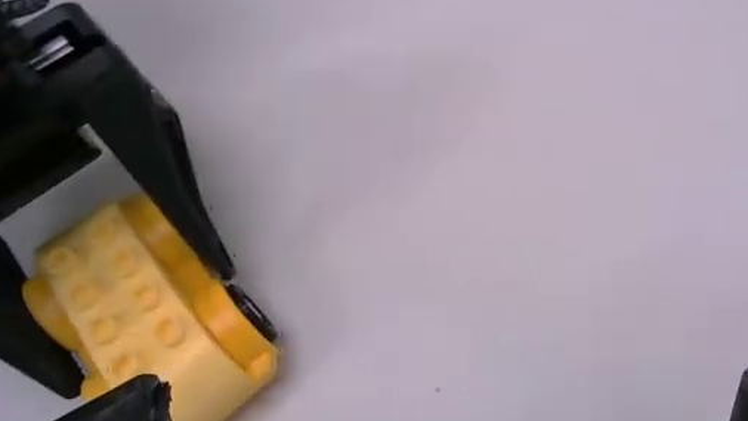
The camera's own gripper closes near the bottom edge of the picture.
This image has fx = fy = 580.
Input: Relative to the hand, does the car @ [153, 327] fall on the left or right? Return JSON.
Output: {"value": "left"}
Input: Forward gap along the gripper's axis between gripper tips and the car @ [153, 327]? (in cm) Return JSON.
Output: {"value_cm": 8.2}
